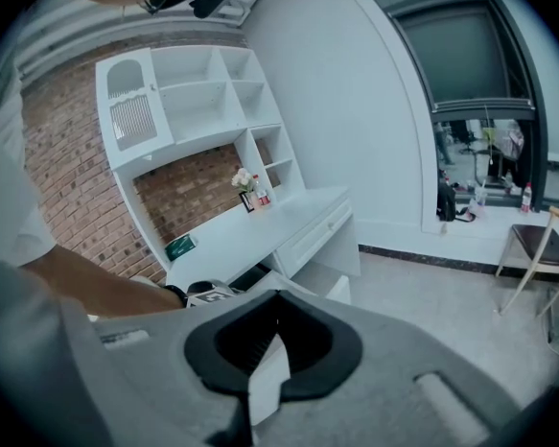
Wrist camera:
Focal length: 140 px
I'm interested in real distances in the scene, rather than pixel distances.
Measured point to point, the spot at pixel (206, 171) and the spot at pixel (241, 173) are 27.5 cm apart.
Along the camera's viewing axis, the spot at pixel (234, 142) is 93.4 cm out.
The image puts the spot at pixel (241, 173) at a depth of 89.3 cm.
